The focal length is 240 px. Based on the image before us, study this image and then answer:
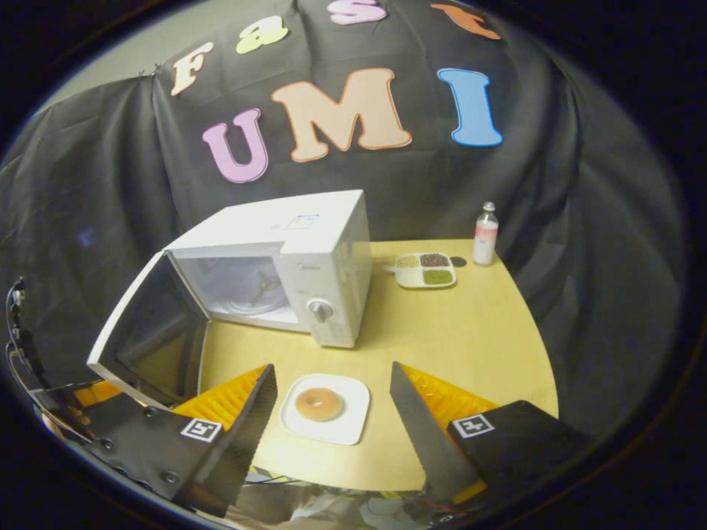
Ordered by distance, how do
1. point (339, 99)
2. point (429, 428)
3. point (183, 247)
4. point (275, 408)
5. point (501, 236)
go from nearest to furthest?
1. point (429, 428)
2. point (275, 408)
3. point (183, 247)
4. point (339, 99)
5. point (501, 236)

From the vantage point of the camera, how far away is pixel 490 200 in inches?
25.03

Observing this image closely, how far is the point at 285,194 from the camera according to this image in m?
0.75

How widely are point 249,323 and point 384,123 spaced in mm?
715

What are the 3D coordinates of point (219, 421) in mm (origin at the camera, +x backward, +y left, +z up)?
(-66, 55, -76)

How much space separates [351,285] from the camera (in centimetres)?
40.2

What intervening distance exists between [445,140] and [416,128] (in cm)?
9.3

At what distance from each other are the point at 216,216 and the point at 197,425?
659mm

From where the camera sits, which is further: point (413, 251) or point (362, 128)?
point (413, 251)

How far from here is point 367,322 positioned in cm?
51.2

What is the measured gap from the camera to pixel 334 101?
1.712 feet

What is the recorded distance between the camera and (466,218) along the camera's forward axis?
69.6 cm

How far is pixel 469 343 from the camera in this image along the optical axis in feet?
1.32

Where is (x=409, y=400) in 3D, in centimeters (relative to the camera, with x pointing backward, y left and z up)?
(-10.5, -3.2, -8.2)

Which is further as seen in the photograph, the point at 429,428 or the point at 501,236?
the point at 501,236

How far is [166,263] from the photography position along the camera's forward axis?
0.41 m

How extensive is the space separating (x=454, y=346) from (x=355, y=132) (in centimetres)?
66.6
